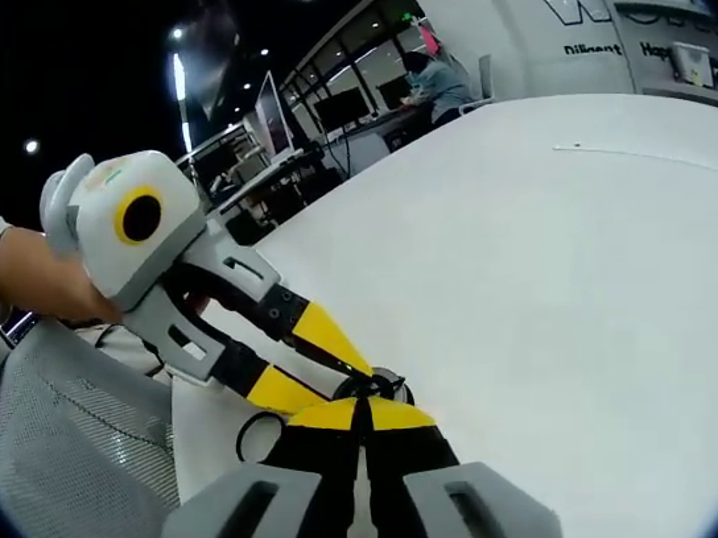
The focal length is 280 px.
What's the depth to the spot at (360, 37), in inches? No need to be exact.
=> 113 inches
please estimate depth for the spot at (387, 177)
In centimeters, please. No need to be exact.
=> 51 centimeters
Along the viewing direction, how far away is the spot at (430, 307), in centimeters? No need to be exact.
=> 19 centimeters
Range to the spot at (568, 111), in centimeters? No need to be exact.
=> 42 centimeters
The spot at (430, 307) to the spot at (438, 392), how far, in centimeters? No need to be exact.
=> 7 centimeters
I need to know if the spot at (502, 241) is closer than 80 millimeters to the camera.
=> no
